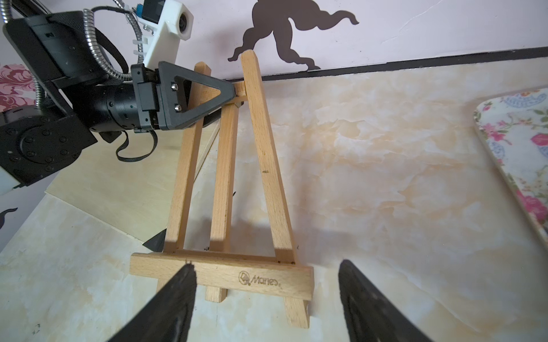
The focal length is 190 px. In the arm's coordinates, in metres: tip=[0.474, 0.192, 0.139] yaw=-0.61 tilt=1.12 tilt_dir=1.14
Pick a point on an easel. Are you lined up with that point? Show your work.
Easel: at (268, 165)
Going straight down, the gripper lands at: (299, 287)
Error right in the picture ≈ -0.015 m
Error up in the picture ≈ 0.093 m
Picture right, in the arm's axes = (cos(yaw), sin(yaw)) = (cos(-0.61), sin(-0.61)) = (0.820, -0.573)
Picture up, in the arm's axes = (-sin(yaw), cos(yaw)) = (0.573, 0.820)
Move = error right × picture right + error up × picture up = -0.015 × (0.820, -0.573) + 0.093 × (0.573, 0.820) = (0.041, 0.085) m
Goal = tip + move = (0.474, 0.192) + (0.041, 0.085) = (0.515, 0.277) m
Distance to move = √(0.041² + 0.085²) = 0.094 m
Lined up (within 0.02 m)? 0.094 ≥ 0.02, so no
